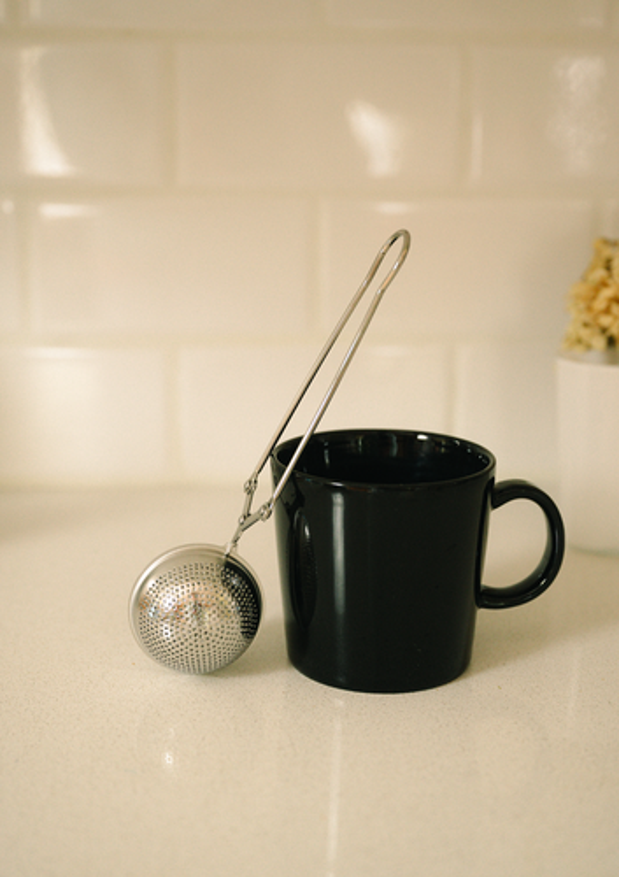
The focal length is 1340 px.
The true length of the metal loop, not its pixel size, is 14 centimeters.
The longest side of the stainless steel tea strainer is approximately 18 centimeters.
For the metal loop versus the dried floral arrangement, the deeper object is the dried floral arrangement.
